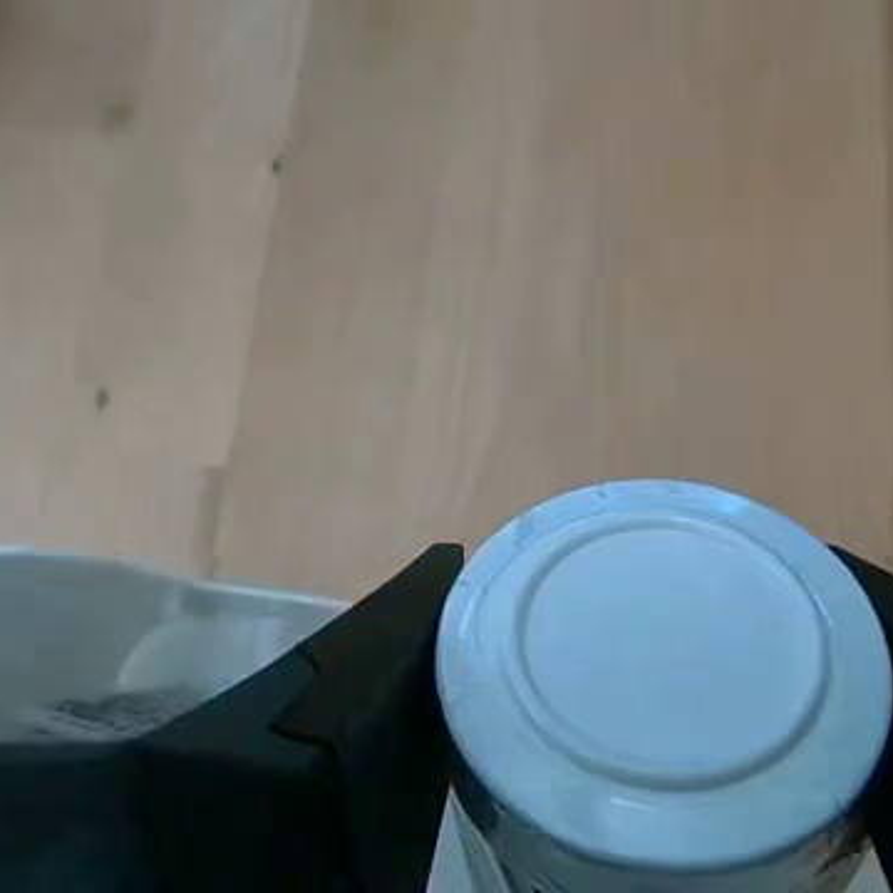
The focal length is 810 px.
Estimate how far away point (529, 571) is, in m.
0.080
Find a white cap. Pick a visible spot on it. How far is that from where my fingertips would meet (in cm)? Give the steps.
Where the fingertips would meet: at (631, 595), depth ~ 11.0 cm
White cap: at (663, 670), depth ~ 7.3 cm
Ahead = object depth - fingertip depth = 7.3 - 11.0 = -3.7 cm
Right of the fingertips ~ 0.0 cm
Down from the fingertips ~ 0.1 cm
Distance = sqrt(ahead**2 + right**2 + down**2) = sqrt((-3.7)**2 + 0.0**2 + 0.1**2) = 3.7 cm
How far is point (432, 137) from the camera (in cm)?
24.6
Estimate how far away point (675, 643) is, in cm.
7.5
